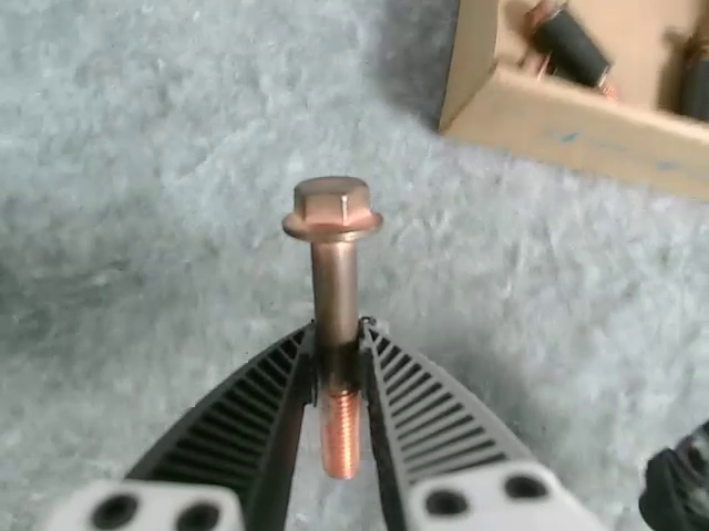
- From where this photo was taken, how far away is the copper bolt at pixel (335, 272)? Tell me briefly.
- 10.4 cm.
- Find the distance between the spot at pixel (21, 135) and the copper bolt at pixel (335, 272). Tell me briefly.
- Estimated: 17.3 cm.
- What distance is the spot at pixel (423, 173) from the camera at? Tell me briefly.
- Looks like 22.4 cm.
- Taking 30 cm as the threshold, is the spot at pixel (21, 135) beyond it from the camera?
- No
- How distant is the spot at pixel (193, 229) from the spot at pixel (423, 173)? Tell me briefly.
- About 10.3 cm apart.
